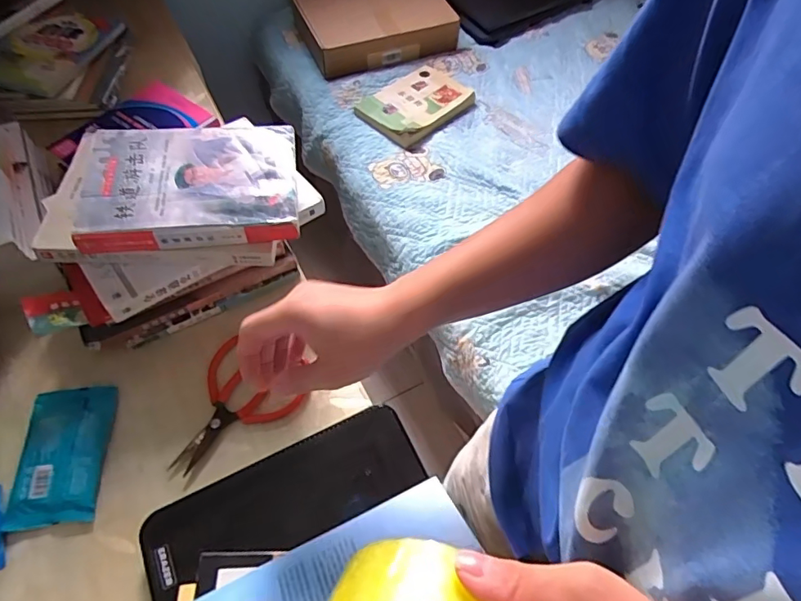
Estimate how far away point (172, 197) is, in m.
0.52
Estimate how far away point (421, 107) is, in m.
1.17
